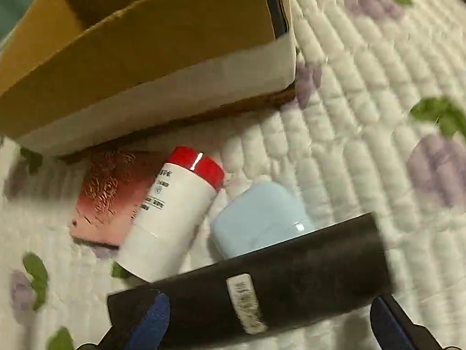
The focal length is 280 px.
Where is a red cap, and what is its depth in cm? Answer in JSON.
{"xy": [183, 156], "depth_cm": 14.5}
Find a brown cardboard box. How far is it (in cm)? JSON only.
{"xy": [168, 22], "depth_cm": 9.1}
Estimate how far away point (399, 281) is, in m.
0.124
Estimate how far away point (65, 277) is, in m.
0.162
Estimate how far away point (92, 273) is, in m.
0.161
